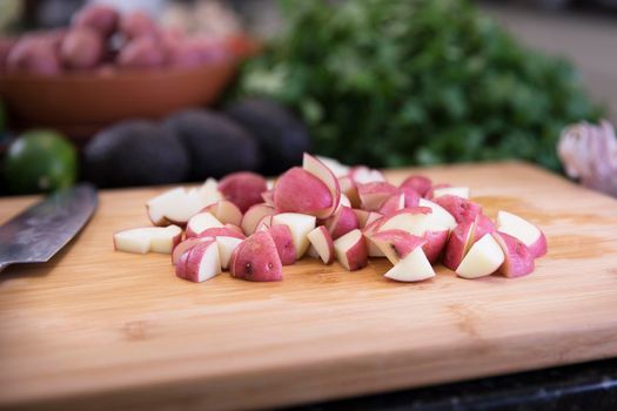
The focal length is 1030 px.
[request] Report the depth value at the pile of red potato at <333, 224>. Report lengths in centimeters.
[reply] 64.3
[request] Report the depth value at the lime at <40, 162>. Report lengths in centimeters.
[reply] 83.5
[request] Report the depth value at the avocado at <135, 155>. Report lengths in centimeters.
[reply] 84.2
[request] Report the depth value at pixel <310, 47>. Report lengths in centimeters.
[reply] 109.0
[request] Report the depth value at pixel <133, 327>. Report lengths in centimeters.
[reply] 56.1
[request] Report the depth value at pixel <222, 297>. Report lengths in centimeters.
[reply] 59.1
